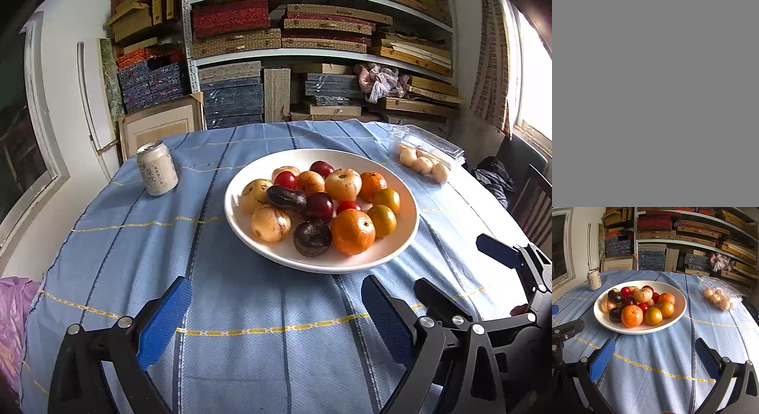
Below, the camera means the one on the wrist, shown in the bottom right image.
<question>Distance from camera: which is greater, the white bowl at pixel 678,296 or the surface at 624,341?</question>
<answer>Probably the white bowl at pixel 678,296.</answer>
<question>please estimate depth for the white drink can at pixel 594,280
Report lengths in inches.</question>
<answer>14.4 in.</answer>
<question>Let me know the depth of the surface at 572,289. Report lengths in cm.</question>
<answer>About 42.3 cm from the camera.</answer>
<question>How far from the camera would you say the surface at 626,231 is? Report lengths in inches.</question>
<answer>That's 50.9 in.</answer>
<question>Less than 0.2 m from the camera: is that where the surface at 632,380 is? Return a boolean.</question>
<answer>true</answer>
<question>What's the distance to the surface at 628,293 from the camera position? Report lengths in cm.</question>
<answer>That's 27.8 cm.</answer>
